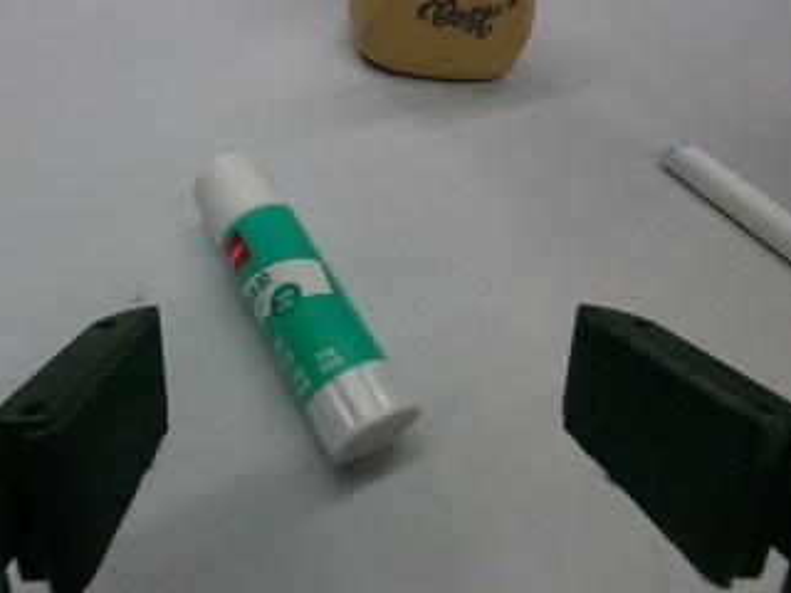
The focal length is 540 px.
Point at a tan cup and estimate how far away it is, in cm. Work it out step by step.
Position in the image: (453, 40)
Endpoints: (354, 40), (525, 40)
Span in the image = 525 - 354 = 171 px
Physical span ≈ 7.6 cm
Depth = focal length * physical span / span in the image = 540 * 7.6 / 171 = 24.0 cm
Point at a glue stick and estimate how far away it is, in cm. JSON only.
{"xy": [347, 389], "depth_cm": 12.6}
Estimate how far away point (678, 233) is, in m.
0.204
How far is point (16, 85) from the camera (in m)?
0.215
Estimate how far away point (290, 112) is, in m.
0.224
